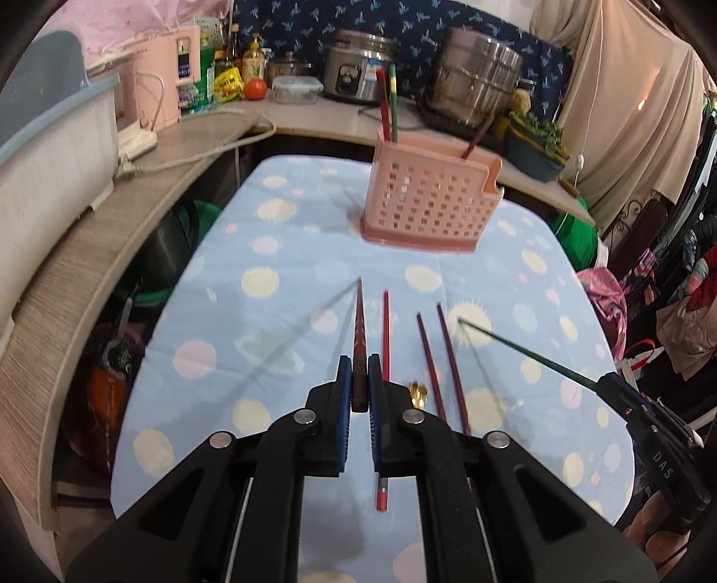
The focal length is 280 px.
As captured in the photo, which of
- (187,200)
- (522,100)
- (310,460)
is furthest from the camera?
(522,100)

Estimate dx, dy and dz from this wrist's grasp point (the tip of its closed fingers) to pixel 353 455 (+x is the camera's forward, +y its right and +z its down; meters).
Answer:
(0.078, -0.005, 0.108)

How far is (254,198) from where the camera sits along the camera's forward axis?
408 mm

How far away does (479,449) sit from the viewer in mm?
62

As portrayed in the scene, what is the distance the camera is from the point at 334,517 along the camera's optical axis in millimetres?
170

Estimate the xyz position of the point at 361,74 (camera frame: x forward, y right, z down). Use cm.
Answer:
(65.0, 0.7, -66.0)

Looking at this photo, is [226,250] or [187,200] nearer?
[226,250]

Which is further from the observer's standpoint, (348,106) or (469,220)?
(348,106)

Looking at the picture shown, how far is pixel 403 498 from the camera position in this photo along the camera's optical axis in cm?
18.9

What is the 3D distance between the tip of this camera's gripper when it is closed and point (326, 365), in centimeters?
13.8

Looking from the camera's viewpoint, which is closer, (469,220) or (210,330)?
(210,330)

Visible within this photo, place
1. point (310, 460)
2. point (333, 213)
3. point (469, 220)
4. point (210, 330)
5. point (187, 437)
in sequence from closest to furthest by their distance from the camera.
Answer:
1. point (310, 460)
2. point (187, 437)
3. point (210, 330)
4. point (469, 220)
5. point (333, 213)

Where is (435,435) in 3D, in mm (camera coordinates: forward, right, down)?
(67, 21, 40)

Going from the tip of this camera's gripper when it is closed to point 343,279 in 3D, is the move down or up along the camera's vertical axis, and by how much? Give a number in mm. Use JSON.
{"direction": "up", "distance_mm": 49}

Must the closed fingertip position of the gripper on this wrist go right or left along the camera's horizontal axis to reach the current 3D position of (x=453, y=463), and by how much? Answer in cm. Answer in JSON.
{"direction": "right", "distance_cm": 2.3}

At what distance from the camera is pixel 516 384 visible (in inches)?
10.82

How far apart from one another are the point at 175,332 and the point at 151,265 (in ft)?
1.036

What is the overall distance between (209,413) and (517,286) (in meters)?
0.435

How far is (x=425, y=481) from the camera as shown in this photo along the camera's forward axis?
5.3 cm

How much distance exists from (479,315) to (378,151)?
237mm

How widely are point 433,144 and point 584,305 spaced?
0.400 metres

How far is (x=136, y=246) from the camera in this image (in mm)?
235

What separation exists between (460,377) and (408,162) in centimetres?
24.7

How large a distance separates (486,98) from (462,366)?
779 mm

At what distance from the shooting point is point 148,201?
26.9cm

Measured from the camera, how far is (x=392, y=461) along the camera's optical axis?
0.064 meters

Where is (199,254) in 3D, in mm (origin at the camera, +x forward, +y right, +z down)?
(317, -211, -47)
